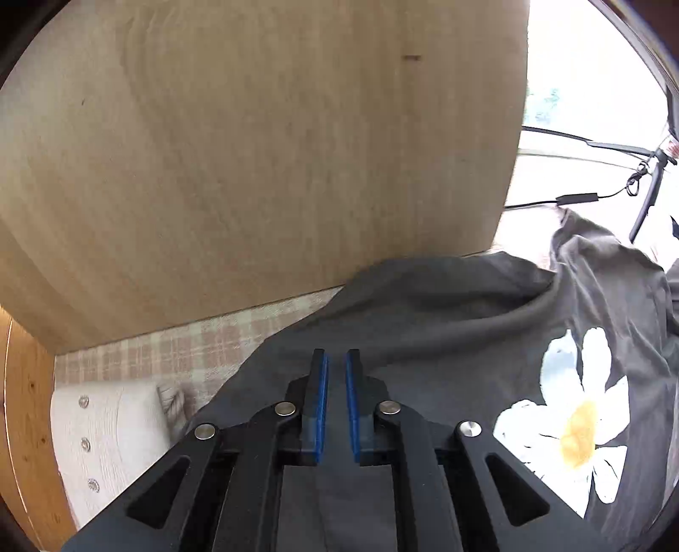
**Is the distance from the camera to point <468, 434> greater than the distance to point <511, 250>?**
no

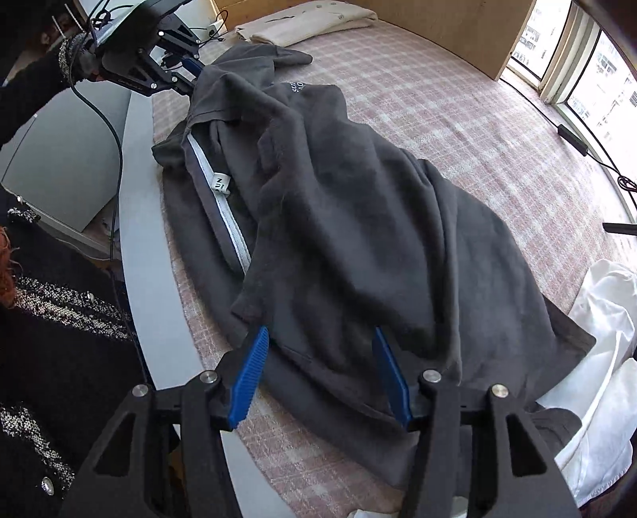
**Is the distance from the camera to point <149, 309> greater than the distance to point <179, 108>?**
no

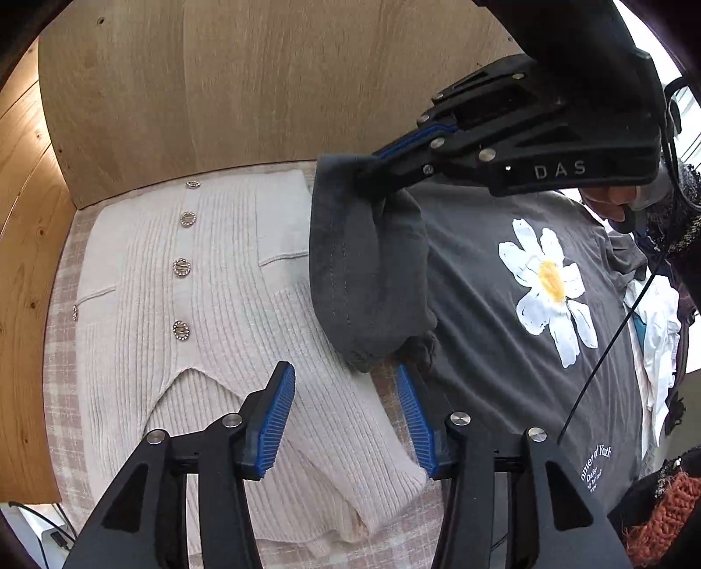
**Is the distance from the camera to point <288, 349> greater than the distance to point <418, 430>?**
yes

